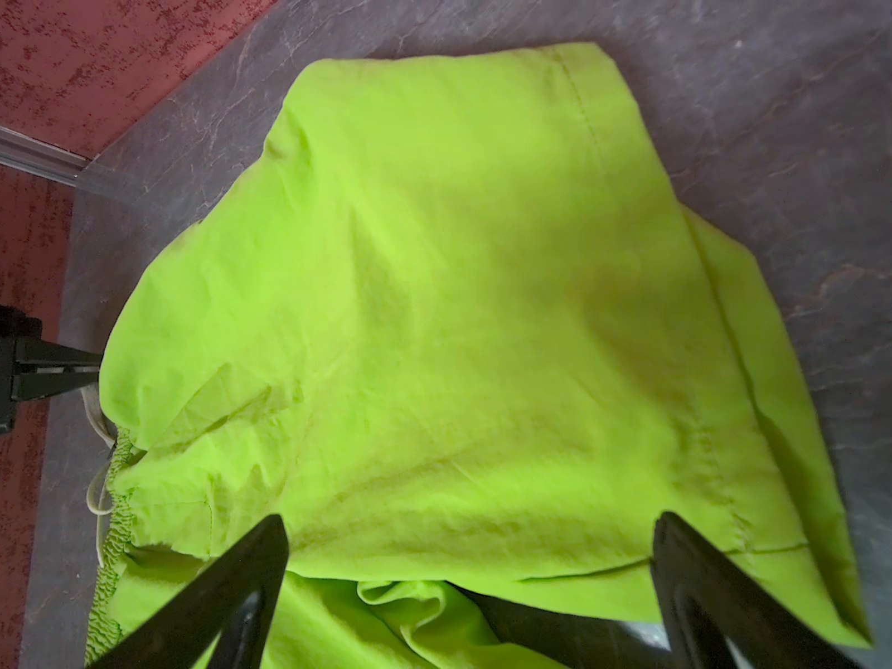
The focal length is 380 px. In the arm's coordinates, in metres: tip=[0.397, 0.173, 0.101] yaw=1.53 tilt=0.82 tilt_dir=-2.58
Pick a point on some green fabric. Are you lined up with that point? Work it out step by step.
Green fabric: at (450, 349)
Where the gripper would land if lowered vertically: (551, 484)
Gap right in the picture: about -0.046 m
Gap up in the picture: about 0.054 m
Picture right, in the arm's axes = (cos(yaw), sin(yaw)) = (cos(1.53), sin(1.53)) = (0.041, 0.999)
Picture up, in the arm's axes = (-sin(yaw), cos(yaw)) = (-0.999, 0.041)
Move = gap right * picture right + gap up * picture up = -0.046 * (0.041, 0.999) + 0.054 * (-0.999, 0.041) = (-0.056, -0.044) m
New position = tip + move = (0.397, 0.173) + (-0.056, -0.044) = (0.341, 0.129) m
Length of the move = sqrt((-0.056)^2 + (-0.044)^2) = 0.071 m
Lined up (within 0.02 m)? 0.071 >= 0.02, so no
